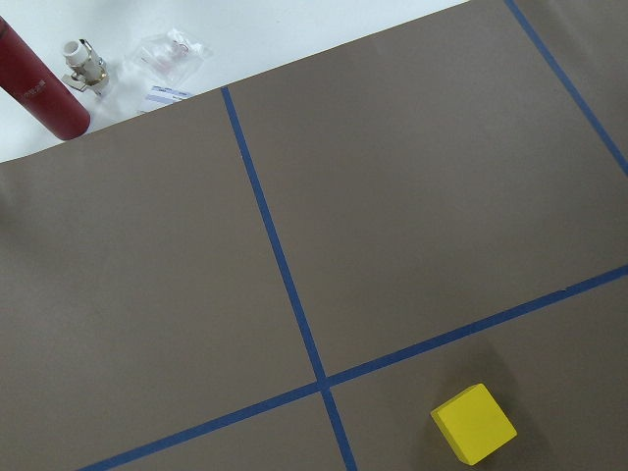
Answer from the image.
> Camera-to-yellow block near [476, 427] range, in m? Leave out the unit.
0.396
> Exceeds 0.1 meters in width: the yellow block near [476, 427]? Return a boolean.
false
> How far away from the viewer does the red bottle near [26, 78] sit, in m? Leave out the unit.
0.608
